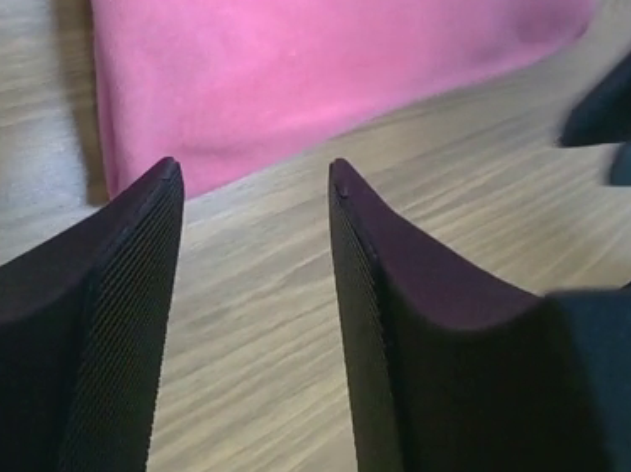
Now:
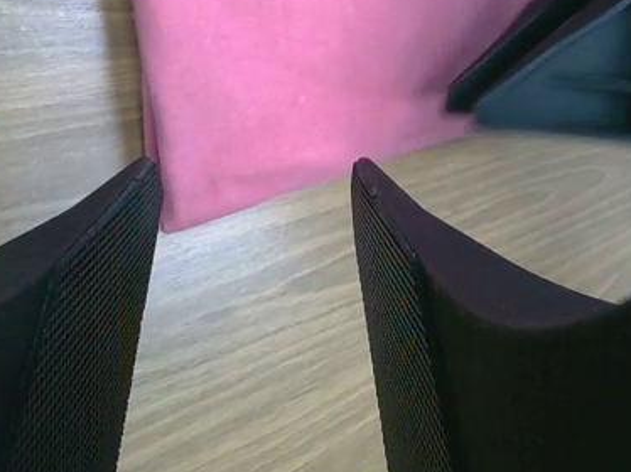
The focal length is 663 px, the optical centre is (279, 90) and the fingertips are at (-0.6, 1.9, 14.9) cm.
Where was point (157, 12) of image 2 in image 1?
out of view
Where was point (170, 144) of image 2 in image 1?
[128, 117]
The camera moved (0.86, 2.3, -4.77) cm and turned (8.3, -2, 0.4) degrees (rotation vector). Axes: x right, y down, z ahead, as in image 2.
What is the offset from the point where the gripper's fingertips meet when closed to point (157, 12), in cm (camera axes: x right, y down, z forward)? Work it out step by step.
In image 1: out of view, so can't triangulate
Depth ≈ 24.9 cm
Right of the camera = (x − centre x) × depth ÷ focal length = (157 − 279) × 24.9 ÷ 663 = -4.6 cm
Down from the camera = (y − centre y) × depth ÷ focal length = (12 − 90) × 24.9 ÷ 663 = -2.9 cm
From the fingertips = (right, down, depth) − fingertips = (-4.6, -2.9, 24.9) − (-0.6, 1.9, 14.9) = (-4.0, -4.8, 10.0) cm
Would closing now pinch that exact spot? no
